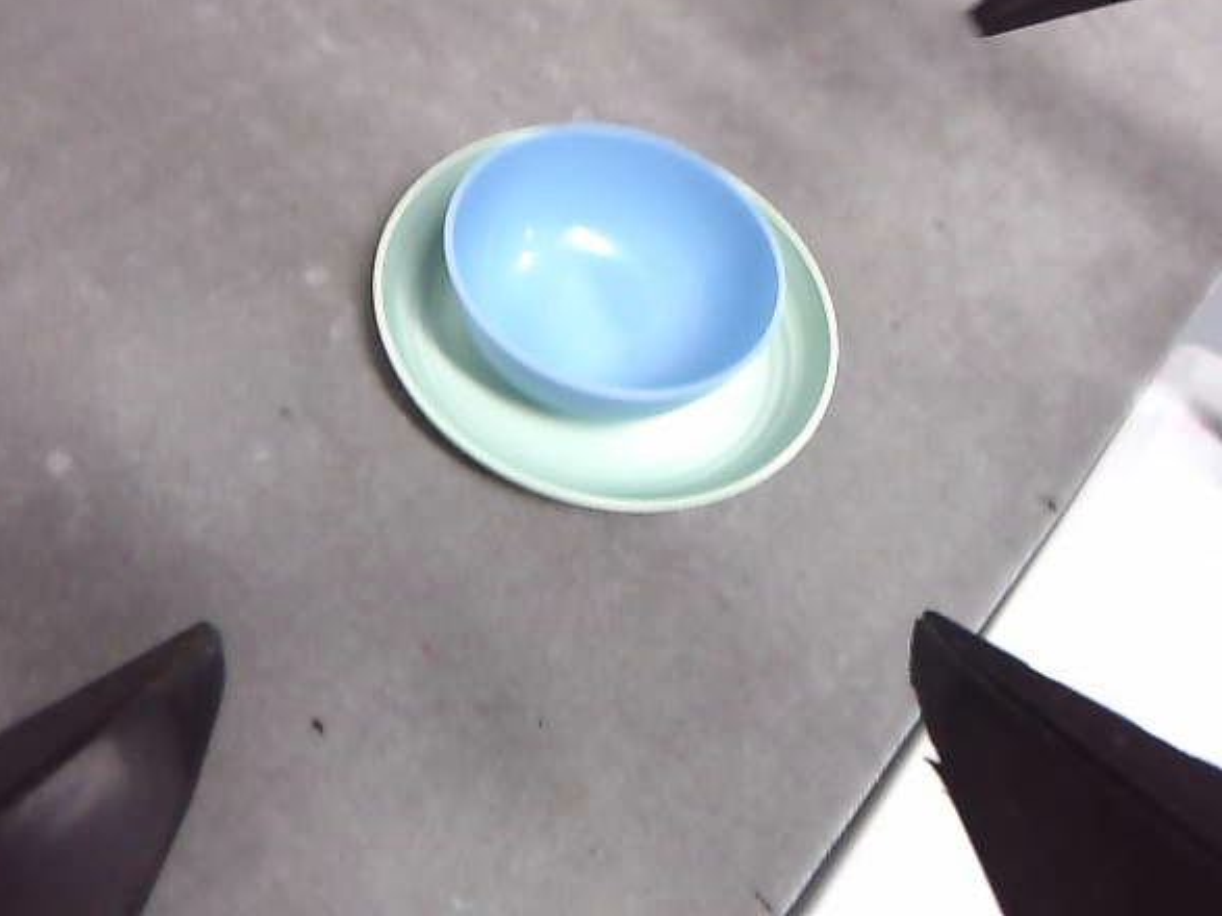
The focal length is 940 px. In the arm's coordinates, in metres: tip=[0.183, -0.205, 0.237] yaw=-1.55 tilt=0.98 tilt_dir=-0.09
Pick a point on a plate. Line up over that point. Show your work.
Plate: at (608, 448)
Where the gripper would land: (472, 905)
Gap right in the picture ≈ 0.045 m
Gap up in the picture ≈ 0.165 m
Picture right, in the arm's axes = (cos(yaw), sin(yaw)) = (cos(-1.55), sin(-1.55)) = (0.021, -1.000)
Picture up, in the arm's axes = (-sin(yaw), cos(yaw)) = (1.000, 0.021)
Move = gap right · picture right + gap up · picture up = 0.045 · (0.021, -1.000) + 0.165 · (1.000, 0.021) = (0.166, -0.042) m
New position = tip + move = (0.183, -0.205) + (0.166, -0.042) = (0.349, -0.247) m
Length of the move = √(0.166² + (-0.042)²) = 0.171 m
Lined up to begin with (within 0.02 m)? 0.171 ≥ 0.02, so no
